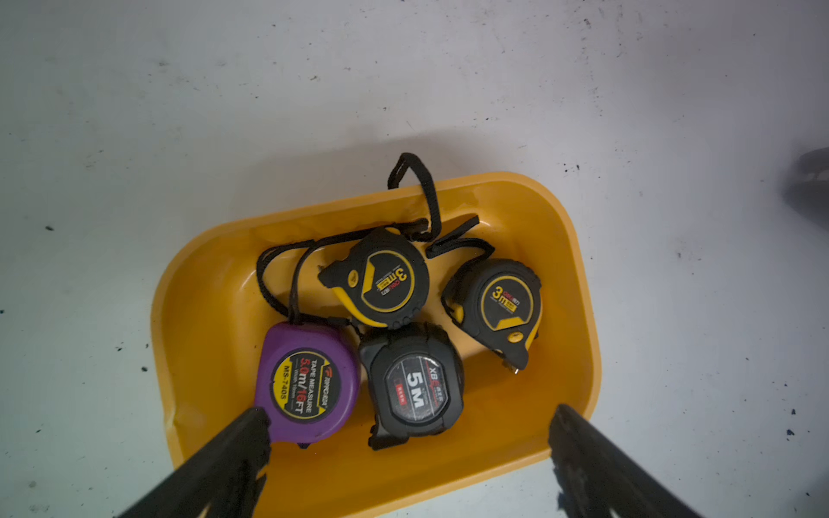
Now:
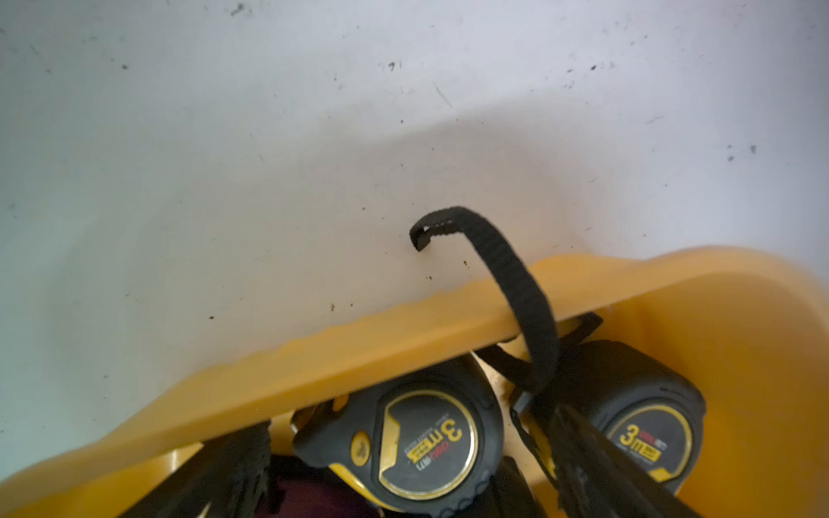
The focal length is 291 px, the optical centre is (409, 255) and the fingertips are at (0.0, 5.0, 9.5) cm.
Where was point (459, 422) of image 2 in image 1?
[405, 270]
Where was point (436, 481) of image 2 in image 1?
[391, 302]
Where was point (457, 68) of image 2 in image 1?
[418, 112]
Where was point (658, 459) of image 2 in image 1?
[515, 310]
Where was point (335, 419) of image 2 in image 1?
[342, 261]
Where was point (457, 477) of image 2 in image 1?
[402, 301]
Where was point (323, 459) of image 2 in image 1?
[333, 281]
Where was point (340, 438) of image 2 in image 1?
[343, 271]
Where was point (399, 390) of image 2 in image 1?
[376, 249]
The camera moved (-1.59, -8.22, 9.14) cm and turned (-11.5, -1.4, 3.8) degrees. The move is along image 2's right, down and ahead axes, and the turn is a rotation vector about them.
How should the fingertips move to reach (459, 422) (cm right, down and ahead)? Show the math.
Same point in image 1: (405, 270)
Lens distortion: small
Without the rotation = (405, 270) rotated by (11.5, 1.4, -3.8) degrees = (411, 211)
Disparity in y = 211 − 422 = -211 px
Pixels from centre = 211 − 255 = -44 px
Depth = (focal length × move down − pixels from centre × move ahead) ÷ disparity = (291 × (-8.22) − (-44) × 9.14) ÷ (-211) = (-2392.02 − (-402.16)) ÷ (-211) = -1989.86 ÷ (-211) = 9.4 cm
Right of the camera ≈ 1.6 cm
Down from the camera ≈ 5.1 cm
From the fingertips = (right, down, depth) − fingertips = (1.6, 5.1, 9.4) − (0.0, 5.0, 9.5) = (1.6, 0.1, -0.1) cm
If I closed now, would that point be between the fingertips? yes
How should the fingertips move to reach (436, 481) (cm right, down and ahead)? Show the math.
Same point in image 1: (391, 302)
Lens distortion: small
Without the rotation = (391, 302) rotated by (11.5, 1.4, -3.8) degrees = (400, 244)
Disparity in y = 244 − 481 = -237 px
Pixels from centre = 244 − 255 = -11 px
Depth = (focal length × move down − pixels from centre × move ahead) ÷ disparity = (291 × (-8.22) − (-11) × 9.14) ÷ (-237) = (-2392.02 − (-100.54)) ÷ (-237) = -2291.48 ÷ (-237) = 9.7 cm
Right of the camera ≈ 0.9 cm
Down from the camera ≈ 7.0 cm
From the fingertips = (right, down, depth) − fingertips = (0.9, 7.0, 9.7) − (0.0, 5.0, 9.5) = (0.9, 2.0, 0.2) cm
If I closed now, would that point be between the fingertips? no
